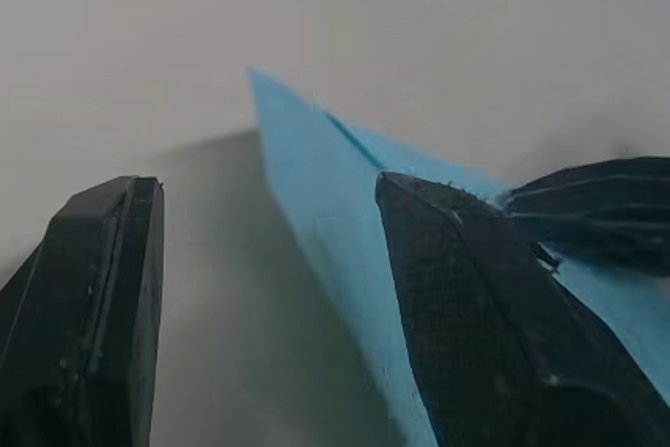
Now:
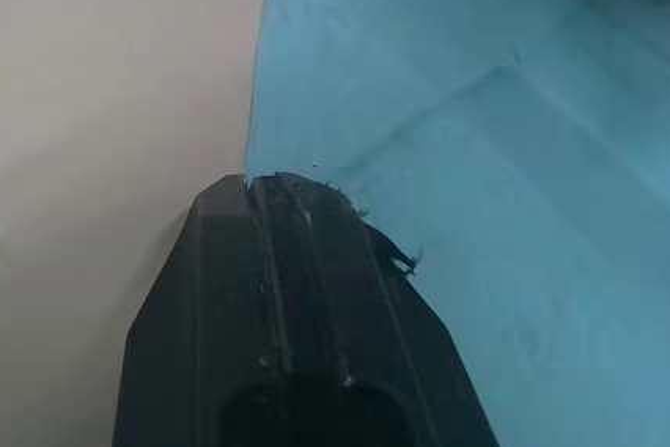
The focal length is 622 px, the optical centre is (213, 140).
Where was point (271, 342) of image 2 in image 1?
on the gripper
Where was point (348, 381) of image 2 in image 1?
on the gripper
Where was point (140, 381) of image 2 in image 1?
on the gripper
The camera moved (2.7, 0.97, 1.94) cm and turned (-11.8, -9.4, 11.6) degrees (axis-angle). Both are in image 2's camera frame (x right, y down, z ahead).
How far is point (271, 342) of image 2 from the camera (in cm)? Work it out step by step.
Same point in image 1: it moves with the camera, so can't triangulate
Depth by eye ≈ 5.8 cm
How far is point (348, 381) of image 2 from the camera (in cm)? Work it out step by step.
Same point in image 1: it moves with the camera, so can't triangulate
Depth by eye ≈ 5.6 cm
